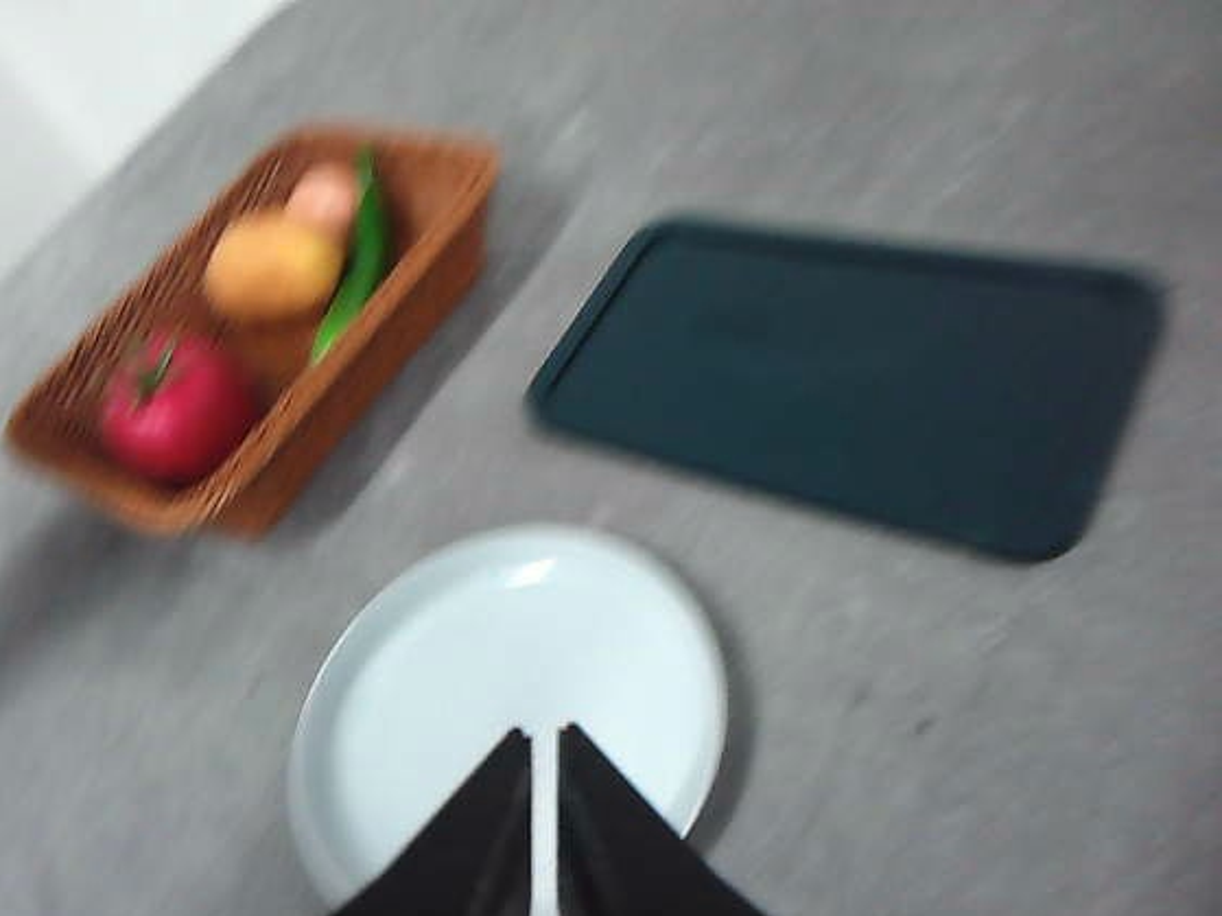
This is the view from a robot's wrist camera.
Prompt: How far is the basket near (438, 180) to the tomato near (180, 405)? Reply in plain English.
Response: Close to 0.210 m.

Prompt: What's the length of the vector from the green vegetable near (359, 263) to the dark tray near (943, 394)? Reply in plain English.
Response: Just about 0.337 m.

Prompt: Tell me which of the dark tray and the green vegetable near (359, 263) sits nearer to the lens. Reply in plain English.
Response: The dark tray is the nearer one.

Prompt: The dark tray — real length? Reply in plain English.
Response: I'd say 0.268 m.

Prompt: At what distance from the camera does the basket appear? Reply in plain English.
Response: I'd say 0.595 m.

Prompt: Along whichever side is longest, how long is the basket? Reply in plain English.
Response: I'd say 0.286 m.

